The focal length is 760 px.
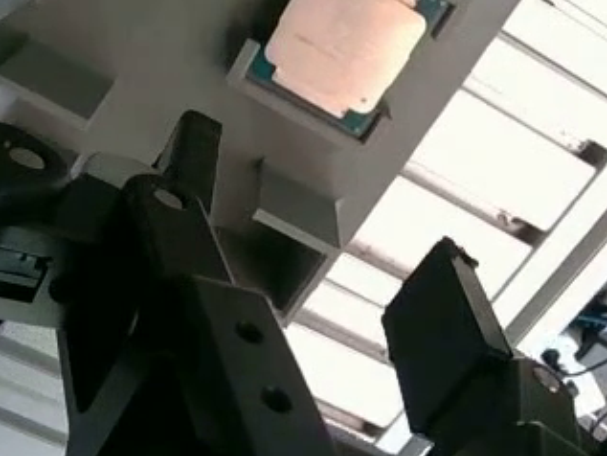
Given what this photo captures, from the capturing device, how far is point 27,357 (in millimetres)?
334

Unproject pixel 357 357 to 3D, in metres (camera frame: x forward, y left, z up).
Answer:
(0.336, -0.023, -0.057)

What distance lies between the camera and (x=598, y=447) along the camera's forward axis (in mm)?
111

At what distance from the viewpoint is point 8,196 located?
95 millimetres

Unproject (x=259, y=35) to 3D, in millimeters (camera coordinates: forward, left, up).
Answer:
(264, 15, 66)

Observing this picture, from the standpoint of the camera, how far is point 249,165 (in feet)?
0.938

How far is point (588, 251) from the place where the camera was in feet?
1.031

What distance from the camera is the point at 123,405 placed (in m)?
0.094

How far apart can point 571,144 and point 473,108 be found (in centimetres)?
4.2

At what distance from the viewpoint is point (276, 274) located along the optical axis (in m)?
0.290

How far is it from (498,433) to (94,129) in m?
0.212

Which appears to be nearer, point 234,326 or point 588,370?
point 234,326

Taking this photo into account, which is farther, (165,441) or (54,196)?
(54,196)

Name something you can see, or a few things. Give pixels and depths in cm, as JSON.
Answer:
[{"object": "cpu", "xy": [347, 31], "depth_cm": 24.9}]

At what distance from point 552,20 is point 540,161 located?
2.10 inches

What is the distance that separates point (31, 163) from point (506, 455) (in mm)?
74

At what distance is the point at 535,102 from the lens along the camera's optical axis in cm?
28.6

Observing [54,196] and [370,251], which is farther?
[370,251]
